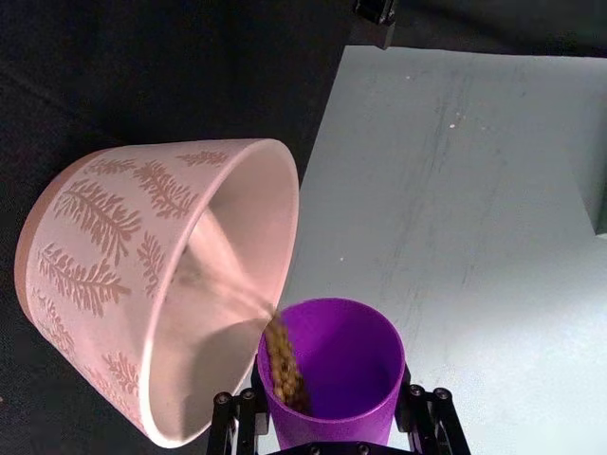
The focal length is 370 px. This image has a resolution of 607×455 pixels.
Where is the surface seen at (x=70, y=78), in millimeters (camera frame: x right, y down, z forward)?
(-95, -62, 152)

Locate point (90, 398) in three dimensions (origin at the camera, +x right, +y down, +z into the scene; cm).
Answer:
(-12.4, 10.0, 21.7)

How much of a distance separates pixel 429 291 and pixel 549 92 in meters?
0.457

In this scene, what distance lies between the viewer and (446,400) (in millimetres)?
133

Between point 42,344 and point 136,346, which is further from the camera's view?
point 42,344

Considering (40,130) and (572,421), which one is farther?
(572,421)

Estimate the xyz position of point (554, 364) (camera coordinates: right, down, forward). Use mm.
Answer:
(444, 241, 653)

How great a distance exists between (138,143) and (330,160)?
0.616 meters

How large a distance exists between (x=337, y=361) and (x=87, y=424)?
0.163 metres

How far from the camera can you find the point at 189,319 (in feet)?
0.707

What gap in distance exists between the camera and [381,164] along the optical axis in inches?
30.11

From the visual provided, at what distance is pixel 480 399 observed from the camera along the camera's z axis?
2.188 ft

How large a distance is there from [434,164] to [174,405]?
69.3cm

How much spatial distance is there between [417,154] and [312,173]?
21.8cm

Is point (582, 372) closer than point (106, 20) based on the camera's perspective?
No

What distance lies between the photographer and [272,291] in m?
0.234

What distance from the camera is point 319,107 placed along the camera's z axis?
0.452m

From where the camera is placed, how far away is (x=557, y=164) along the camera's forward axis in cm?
70.2

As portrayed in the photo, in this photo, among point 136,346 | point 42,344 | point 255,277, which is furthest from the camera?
point 255,277

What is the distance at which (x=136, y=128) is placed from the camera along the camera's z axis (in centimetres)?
19.2

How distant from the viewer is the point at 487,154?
728mm

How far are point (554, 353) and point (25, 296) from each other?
778 mm

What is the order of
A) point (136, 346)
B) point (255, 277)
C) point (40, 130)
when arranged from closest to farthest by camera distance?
point (136, 346)
point (40, 130)
point (255, 277)
